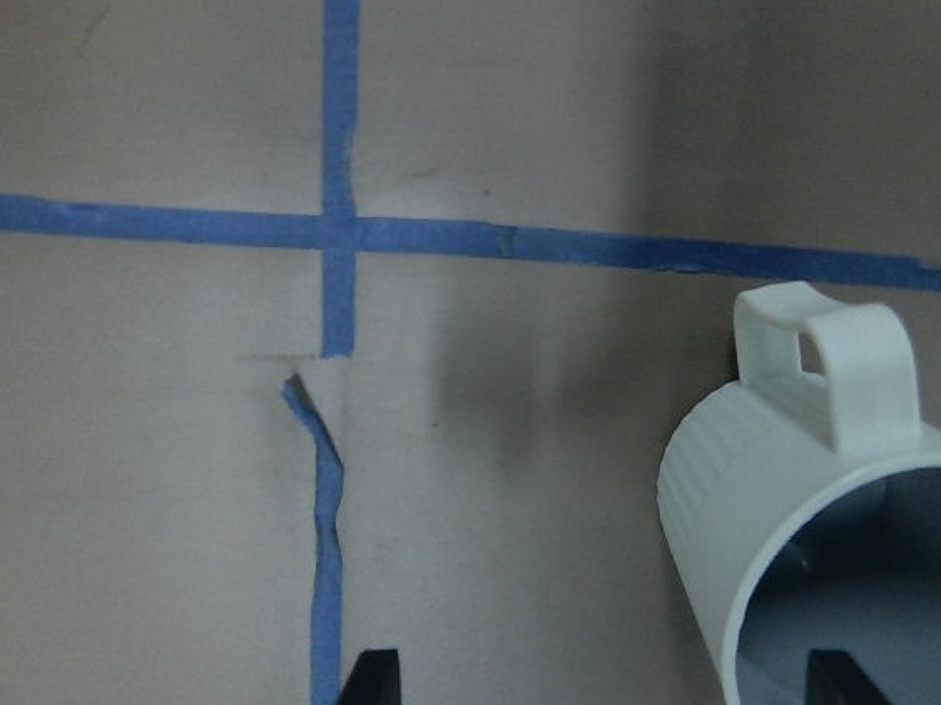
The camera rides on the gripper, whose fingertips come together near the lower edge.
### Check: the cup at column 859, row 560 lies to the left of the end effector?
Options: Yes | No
No

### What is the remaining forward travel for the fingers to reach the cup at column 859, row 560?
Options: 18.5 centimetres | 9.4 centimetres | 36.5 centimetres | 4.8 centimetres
9.4 centimetres

